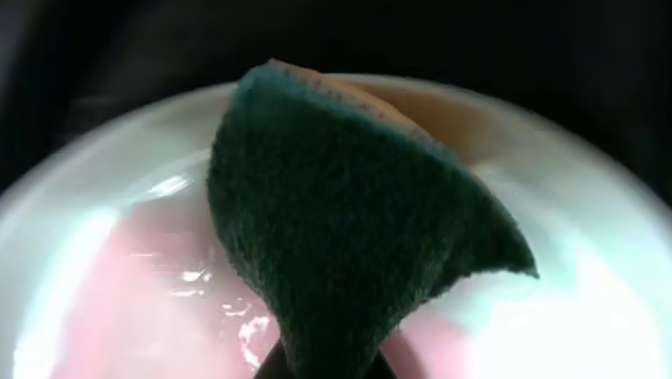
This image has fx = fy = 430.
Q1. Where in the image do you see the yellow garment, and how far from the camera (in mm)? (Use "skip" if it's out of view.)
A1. skip

Q2. What's the z-distance of the green sponge at pixel [348, 239] from the camera? No need to be exact. Tell me briefly. (Use "skip" if it's out of view.)
A2. 68 mm.

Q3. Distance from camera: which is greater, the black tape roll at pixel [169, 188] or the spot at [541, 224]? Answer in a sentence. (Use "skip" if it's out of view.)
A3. skip

